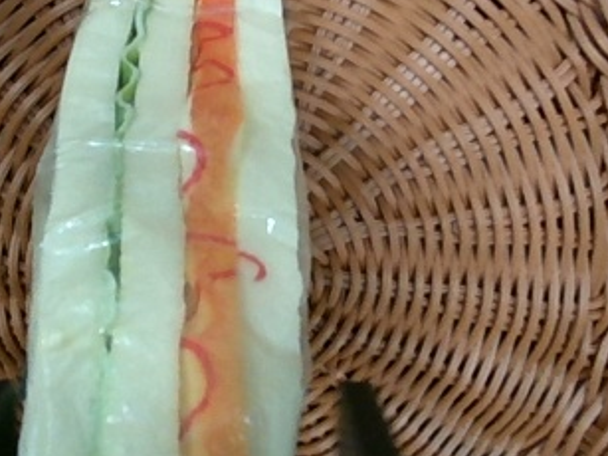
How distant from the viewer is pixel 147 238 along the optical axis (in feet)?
0.460

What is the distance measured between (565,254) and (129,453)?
14.5 centimetres

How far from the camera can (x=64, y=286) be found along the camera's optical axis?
135 millimetres

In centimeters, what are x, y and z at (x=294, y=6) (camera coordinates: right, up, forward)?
(-0.3, 5.9, 20.2)

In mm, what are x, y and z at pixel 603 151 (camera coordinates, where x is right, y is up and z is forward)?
(82, 21, 217)

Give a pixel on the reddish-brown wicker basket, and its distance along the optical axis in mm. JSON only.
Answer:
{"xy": [549, 78], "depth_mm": 209}

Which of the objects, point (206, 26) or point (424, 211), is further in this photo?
point (424, 211)

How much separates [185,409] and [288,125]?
0.063 metres

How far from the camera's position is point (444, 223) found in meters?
0.221

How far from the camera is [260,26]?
172mm

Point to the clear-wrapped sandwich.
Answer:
[177,296]

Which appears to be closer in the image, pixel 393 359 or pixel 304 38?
pixel 304 38

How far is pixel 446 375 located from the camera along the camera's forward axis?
0.235 meters

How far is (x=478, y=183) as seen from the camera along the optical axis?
0.218 m

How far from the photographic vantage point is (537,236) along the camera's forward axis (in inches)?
8.69

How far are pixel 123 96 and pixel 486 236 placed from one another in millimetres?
113

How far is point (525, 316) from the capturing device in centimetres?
23.1

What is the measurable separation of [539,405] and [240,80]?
0.141m

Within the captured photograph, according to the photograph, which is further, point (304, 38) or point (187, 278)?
point (304, 38)
